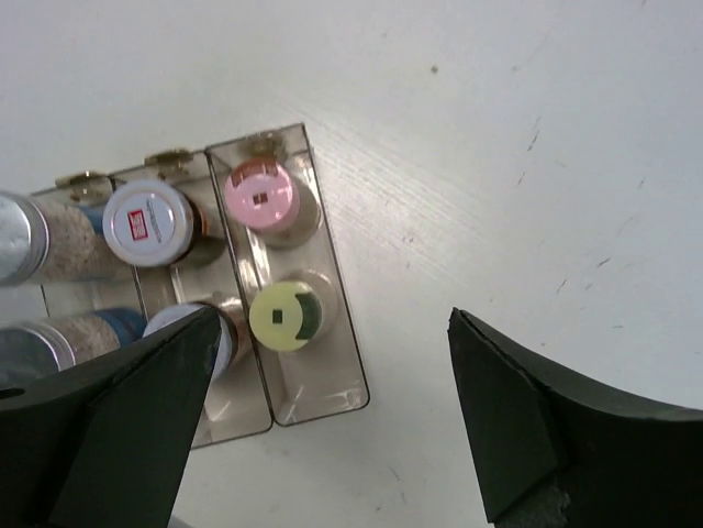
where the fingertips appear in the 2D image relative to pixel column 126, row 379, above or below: above
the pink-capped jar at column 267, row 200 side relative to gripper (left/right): left
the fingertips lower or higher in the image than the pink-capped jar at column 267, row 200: lower
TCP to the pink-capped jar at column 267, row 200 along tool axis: 13 cm
